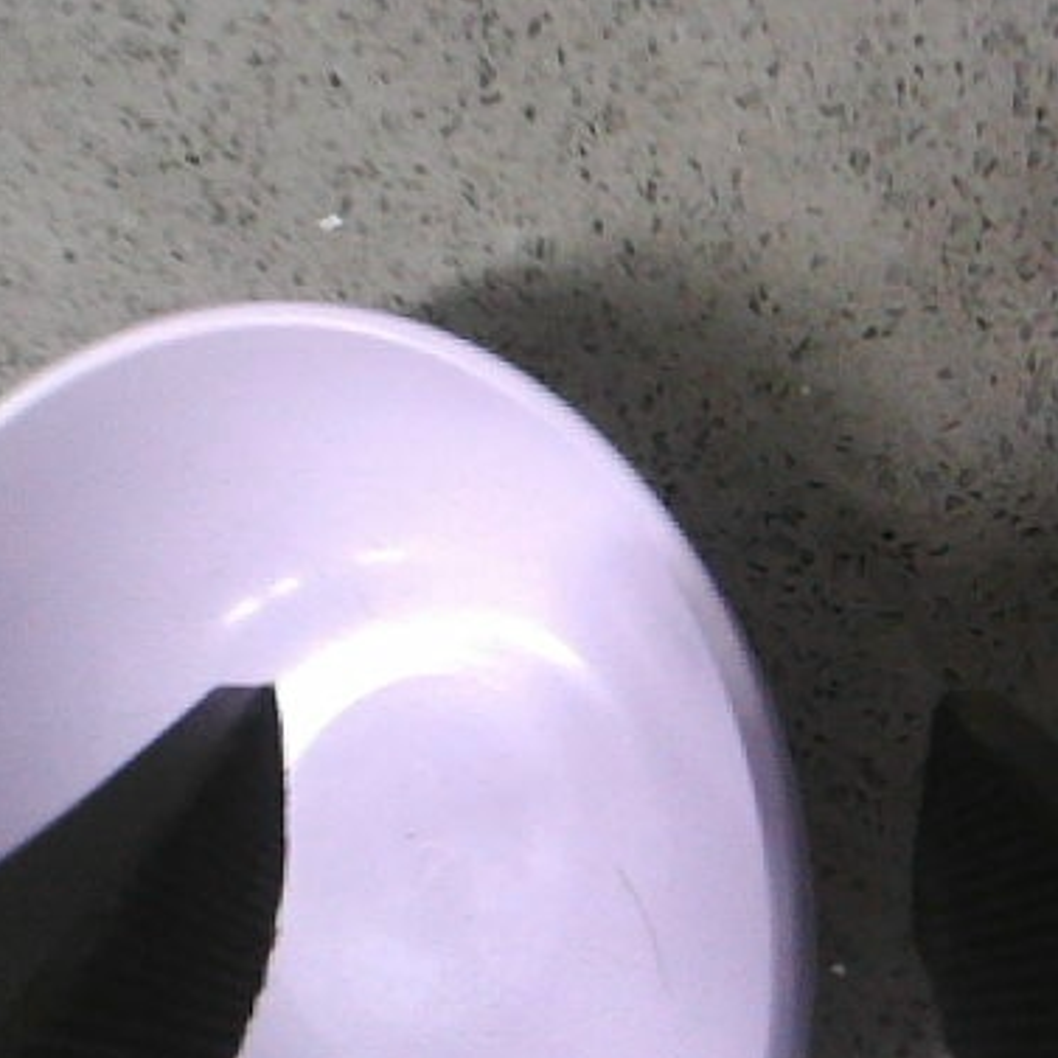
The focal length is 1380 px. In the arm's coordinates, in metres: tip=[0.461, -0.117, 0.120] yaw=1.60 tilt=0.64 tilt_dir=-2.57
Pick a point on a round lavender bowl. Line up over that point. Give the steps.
Round lavender bowl: pixel (545, 938)
Where the gripper would land: (718, 765)
Gap right in the picture ≈ -0.026 m
Gap up in the picture ≈ -0.022 m
Picture right, in the arm's axes = (cos(yaw), sin(yaw)) = (cos(1.60), sin(1.60)) = (-0.029, 1.000)
Picture up, in the arm's axes = (-sin(yaw), cos(yaw)) = (-1.000, -0.029)
Move = gap right * picture right + gap up * picture up = -0.026 * (-0.029, 1.000) + (-0.022) * (-1.000, -0.029) = (0.023, -0.025) m
New position = tip + move = (0.461, -0.117) + (0.023, -0.025) = (0.484, -0.142) m
Length of the move = sqrt(0.023^2 + (-0.025)^2) = 0.034 m
Lined up before moving (within 0.02 m)? 0.034 >= 0.02, so no
